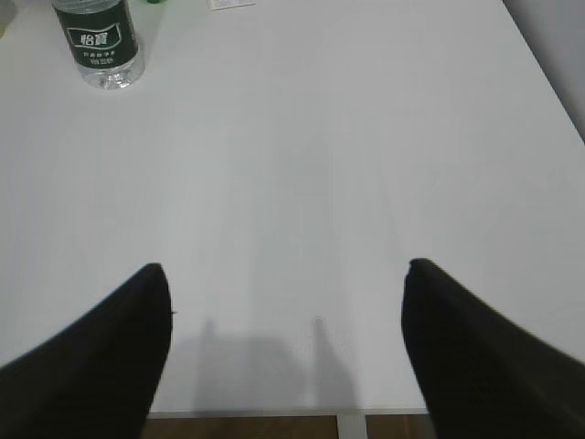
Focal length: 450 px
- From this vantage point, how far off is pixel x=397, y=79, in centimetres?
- 41.7 cm
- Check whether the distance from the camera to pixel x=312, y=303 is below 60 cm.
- yes
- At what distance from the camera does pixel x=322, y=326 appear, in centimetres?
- 28.0 cm
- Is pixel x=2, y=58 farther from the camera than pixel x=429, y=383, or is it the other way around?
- pixel x=2, y=58
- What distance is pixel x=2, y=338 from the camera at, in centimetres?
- 27.4 cm
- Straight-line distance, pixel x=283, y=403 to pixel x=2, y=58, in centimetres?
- 40.7 cm
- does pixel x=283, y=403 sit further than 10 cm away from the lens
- yes
